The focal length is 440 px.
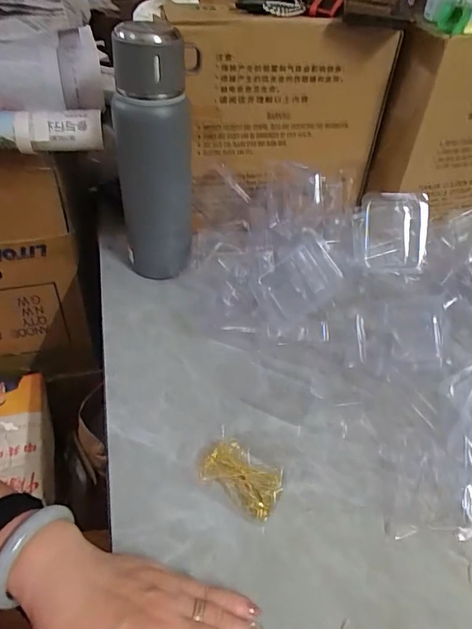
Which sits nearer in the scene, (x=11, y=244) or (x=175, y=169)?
(x=175, y=169)

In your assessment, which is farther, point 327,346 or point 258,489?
point 327,346

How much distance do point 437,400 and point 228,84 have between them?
0.43 m

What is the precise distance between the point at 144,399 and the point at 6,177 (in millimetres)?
381

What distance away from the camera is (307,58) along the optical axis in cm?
52.9

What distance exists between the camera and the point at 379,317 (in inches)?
20.33

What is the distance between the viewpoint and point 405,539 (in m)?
0.36

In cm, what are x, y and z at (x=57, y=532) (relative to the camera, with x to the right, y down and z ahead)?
(-12.3, 15.0, 30.6)

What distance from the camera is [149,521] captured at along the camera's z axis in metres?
0.35

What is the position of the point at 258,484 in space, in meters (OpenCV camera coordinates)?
(0.019, 0.142, 0.373)

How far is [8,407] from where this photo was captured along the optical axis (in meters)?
0.74

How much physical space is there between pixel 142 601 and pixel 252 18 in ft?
1.87

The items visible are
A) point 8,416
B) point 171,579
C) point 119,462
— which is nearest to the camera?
point 171,579

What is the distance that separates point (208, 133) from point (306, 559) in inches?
18.89

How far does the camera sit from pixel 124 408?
0.43 meters

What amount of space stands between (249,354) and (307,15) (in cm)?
41.0

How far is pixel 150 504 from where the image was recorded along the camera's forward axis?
366mm

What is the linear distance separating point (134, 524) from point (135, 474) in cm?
4.3

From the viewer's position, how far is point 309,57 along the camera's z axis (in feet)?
1.73

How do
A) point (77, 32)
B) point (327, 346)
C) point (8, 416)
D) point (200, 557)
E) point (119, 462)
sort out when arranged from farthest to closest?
point (8, 416), point (77, 32), point (327, 346), point (119, 462), point (200, 557)

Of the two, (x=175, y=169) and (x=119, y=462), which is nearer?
(x=119, y=462)

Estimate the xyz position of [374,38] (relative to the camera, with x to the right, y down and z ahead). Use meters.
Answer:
(0.163, -0.326, 0.521)

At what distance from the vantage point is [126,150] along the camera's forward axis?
19.75 inches
